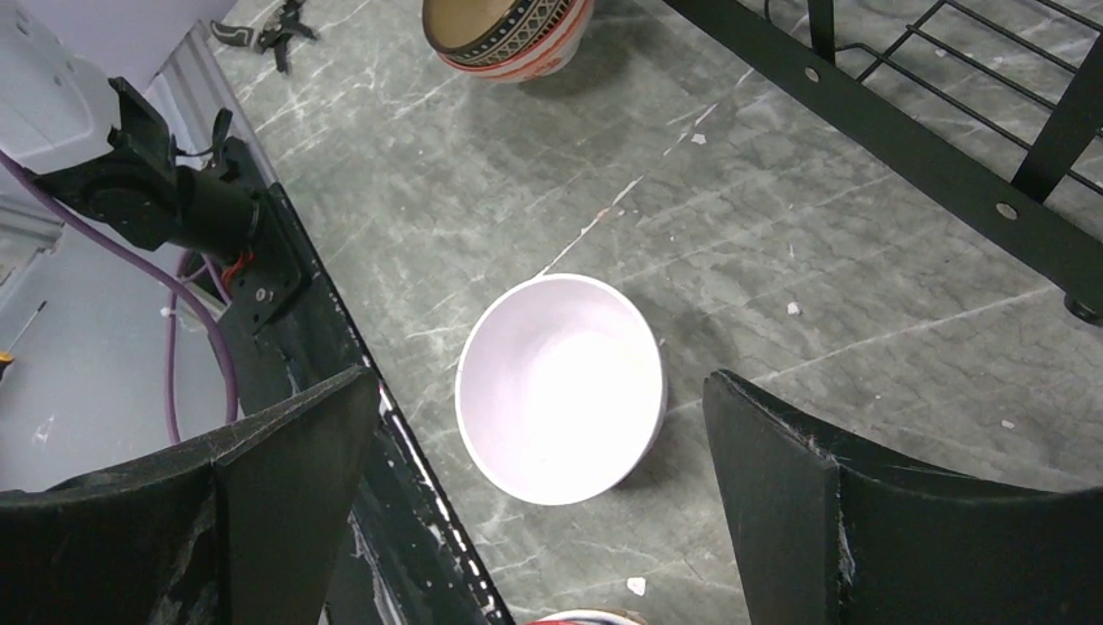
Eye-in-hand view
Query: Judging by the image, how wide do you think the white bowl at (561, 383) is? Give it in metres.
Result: 0.109
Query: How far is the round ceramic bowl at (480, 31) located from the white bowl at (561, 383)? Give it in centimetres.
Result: 19.8
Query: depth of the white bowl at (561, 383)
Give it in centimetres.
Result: 32.1
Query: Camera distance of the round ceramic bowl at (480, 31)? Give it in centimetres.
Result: 30.5
